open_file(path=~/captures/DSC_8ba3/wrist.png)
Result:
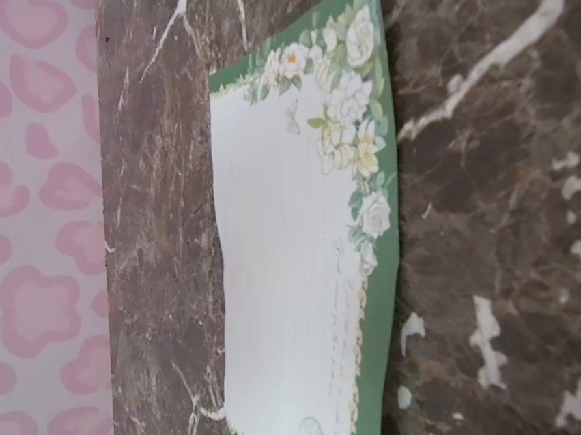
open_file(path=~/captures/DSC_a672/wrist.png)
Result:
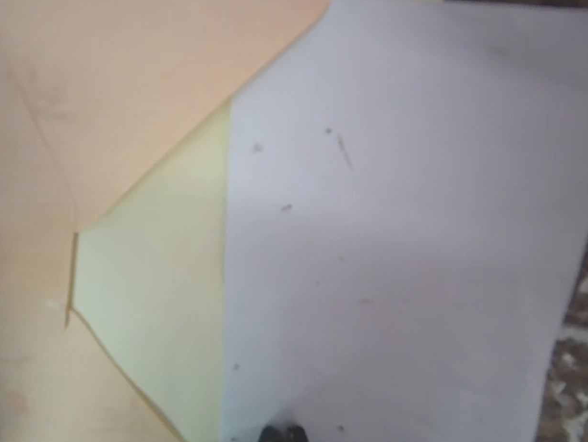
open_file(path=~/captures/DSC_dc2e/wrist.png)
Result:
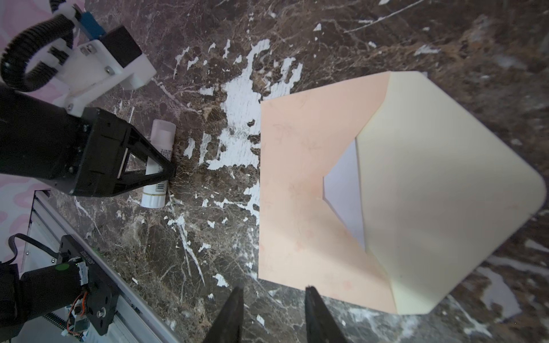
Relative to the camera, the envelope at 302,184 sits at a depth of 16.8cm.
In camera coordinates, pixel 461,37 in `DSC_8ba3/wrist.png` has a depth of 11.3cm.
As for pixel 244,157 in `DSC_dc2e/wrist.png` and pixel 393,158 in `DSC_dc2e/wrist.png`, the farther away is pixel 244,157 in `DSC_dc2e/wrist.png`.
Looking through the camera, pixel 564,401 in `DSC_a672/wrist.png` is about 9.0cm away.
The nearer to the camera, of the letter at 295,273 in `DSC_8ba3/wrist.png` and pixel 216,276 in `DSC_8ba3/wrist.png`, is the letter at 295,273 in `DSC_8ba3/wrist.png`.
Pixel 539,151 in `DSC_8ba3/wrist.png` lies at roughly 9.4cm from the camera.
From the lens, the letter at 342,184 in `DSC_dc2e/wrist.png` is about 15.3cm away.
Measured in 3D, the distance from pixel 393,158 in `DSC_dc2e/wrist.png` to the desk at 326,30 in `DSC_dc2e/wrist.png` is 11.8cm.
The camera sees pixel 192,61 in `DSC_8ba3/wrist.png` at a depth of 27.5cm.
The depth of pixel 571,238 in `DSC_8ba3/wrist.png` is 8.8cm.
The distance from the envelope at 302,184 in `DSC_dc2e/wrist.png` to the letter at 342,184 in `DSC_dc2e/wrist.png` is 3.3cm.
